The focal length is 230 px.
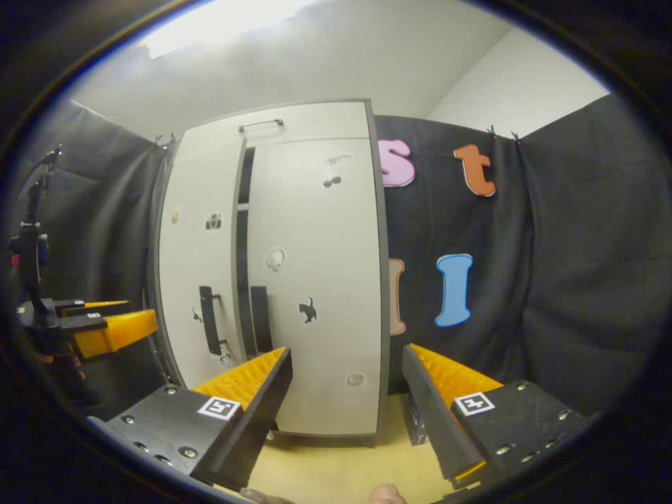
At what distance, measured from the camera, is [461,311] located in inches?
28.23

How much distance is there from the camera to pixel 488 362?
68.5cm

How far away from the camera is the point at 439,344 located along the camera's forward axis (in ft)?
2.378

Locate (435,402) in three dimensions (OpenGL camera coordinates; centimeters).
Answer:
(4.4, -7.7, -7.0)

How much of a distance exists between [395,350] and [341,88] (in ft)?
6.979

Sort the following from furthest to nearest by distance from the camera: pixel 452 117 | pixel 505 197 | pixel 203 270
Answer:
pixel 452 117 → pixel 505 197 → pixel 203 270

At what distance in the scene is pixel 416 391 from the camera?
0.100m

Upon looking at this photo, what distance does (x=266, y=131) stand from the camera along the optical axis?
0.448 metres

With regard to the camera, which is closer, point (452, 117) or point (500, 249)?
point (500, 249)

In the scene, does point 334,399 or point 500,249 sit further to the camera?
point 500,249

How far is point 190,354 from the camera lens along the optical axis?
0.364 meters

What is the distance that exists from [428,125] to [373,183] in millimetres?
663

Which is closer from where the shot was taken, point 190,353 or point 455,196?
point 190,353

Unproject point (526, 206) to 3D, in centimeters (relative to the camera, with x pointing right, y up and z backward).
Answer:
(78.5, 22.2, -64.5)

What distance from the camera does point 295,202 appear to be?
41.8 centimetres

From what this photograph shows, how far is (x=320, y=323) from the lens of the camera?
39.1cm

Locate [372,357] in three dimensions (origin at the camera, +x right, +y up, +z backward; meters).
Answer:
(0.069, -0.231, -0.380)

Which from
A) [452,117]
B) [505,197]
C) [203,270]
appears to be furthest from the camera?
[452,117]

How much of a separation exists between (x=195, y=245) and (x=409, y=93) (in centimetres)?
209.2

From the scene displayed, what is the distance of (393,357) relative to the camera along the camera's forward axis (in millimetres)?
742

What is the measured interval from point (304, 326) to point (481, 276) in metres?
0.693

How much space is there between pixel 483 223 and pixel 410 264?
34.9cm

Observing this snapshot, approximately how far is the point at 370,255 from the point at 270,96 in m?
1.964
